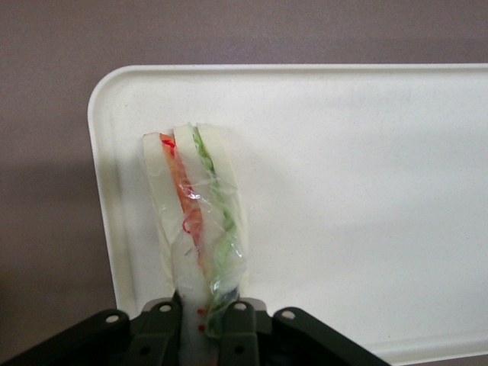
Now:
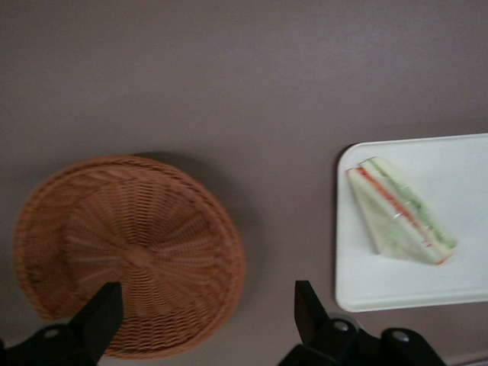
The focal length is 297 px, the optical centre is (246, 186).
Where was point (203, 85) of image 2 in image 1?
out of view
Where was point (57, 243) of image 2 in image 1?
out of view
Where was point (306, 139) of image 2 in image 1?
[24, 58]
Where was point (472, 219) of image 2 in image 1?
[364, 229]
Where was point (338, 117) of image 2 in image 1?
[88, 15]
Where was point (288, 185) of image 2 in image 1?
[1, 156]
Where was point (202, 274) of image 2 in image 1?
out of view
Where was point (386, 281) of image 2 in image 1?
hidden
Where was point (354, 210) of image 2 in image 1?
[144, 208]
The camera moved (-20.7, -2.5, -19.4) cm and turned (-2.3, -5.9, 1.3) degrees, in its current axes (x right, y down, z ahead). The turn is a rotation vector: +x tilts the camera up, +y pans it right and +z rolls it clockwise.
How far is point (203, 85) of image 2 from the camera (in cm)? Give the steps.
Same point in image 1: out of view, so can't triangulate
Depth ≈ 37.3 cm
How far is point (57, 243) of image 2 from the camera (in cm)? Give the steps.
Same point in image 1: out of view, so can't triangulate
Depth ≈ 40.6 cm
